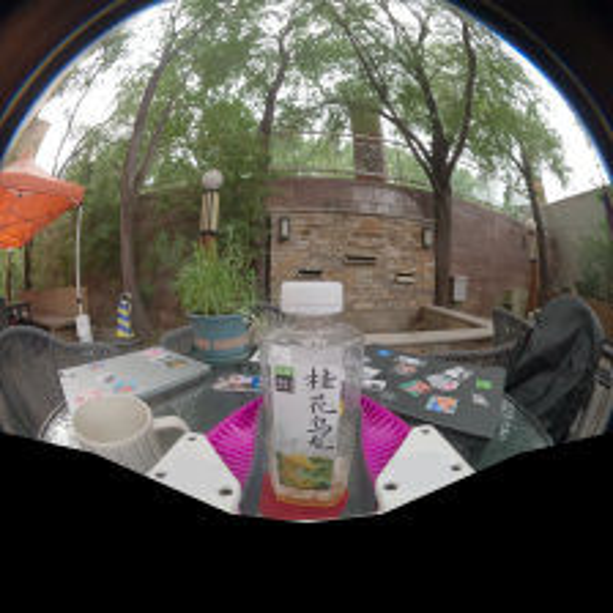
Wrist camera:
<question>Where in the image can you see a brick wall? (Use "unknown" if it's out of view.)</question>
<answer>(357, 242)</answer>
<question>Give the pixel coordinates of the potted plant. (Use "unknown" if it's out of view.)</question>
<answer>(214, 288)</answer>
